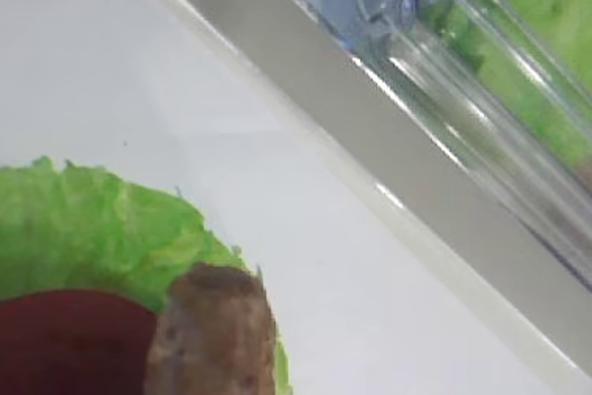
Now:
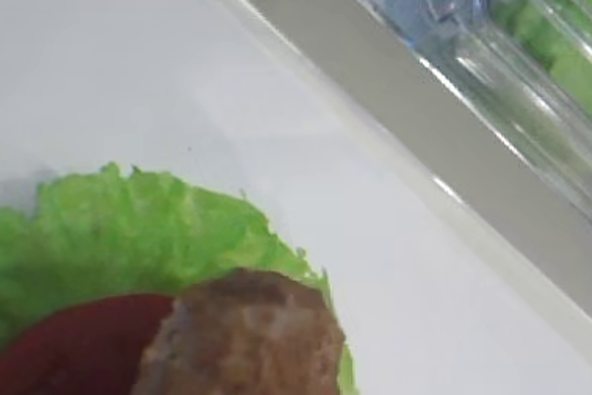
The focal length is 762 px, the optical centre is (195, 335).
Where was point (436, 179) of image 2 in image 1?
[375, 181]
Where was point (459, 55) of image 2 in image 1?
[391, 56]
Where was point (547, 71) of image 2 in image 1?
[475, 72]
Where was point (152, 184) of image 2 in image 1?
[86, 179]
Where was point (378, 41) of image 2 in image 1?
[313, 40]
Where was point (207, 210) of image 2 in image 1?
[142, 207]
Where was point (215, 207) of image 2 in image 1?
[150, 204]
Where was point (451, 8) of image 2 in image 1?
[381, 8]
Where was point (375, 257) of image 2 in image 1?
[312, 254]
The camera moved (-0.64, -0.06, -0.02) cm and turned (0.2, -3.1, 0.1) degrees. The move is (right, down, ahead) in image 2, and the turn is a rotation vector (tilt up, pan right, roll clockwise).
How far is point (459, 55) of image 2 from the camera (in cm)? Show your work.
Match in image 1: (391, 56)
Lens distortion: small
Without the rotation = (391, 56) rotated by (-0.2, 3.1, -0.1) degrees = (435, 54)
Disparity in x = 435 - 459 = -24 px
Pixels from centre = 435 - 195 = 240 px
Depth = (focal length * move right - pixels from centre * move ahead) / disparity = (762 * (-0.64) - 240 * (-0.02)) / (-24) = (-487.68 - (-4.8)) / (-24) = -482.88 / (-24) = 20.1 cm
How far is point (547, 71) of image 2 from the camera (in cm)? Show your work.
Match in image 1: (475, 72)
Lens distortion: small
Without the rotation = (475, 72) rotated by (-0.2, 3.1, -0.1) degrees = (522, 69)
Disparity in x = 522 - 547 = -25 px
Pixels from centre = 522 - 195 = 327 px
Depth = (focal length * move right - pixels from centre * move ahead) / disparity = (762 * (-0.64) - 327 * (-0.02)) / (-25) = (-487.68 - (-6.54)) / (-25) = -481.14 / (-25) = 19.2 cm
